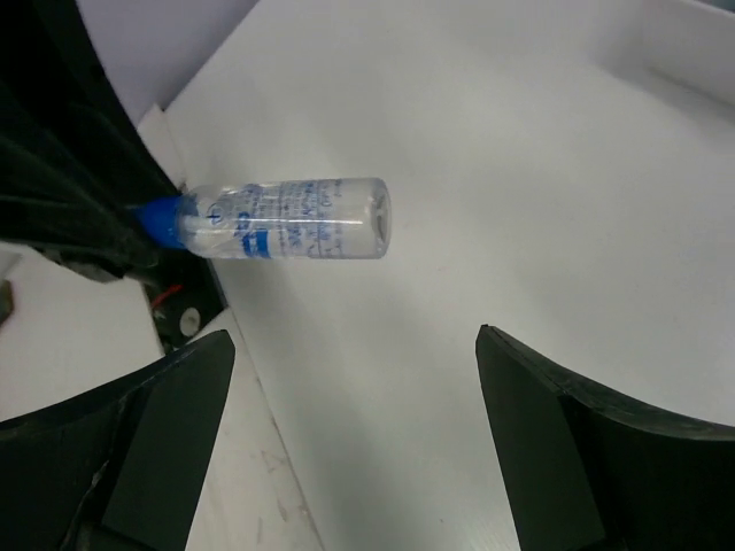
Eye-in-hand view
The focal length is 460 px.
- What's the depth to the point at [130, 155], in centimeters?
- 20.6 centimeters.
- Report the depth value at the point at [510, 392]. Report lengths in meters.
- 0.115 meters.
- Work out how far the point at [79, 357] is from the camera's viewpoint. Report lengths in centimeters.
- 60.5 centimeters.
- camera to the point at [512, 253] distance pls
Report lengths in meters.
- 0.314 meters.
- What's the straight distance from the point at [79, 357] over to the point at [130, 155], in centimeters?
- 51.4 centimeters.
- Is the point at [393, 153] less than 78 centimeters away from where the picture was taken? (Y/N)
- Y.
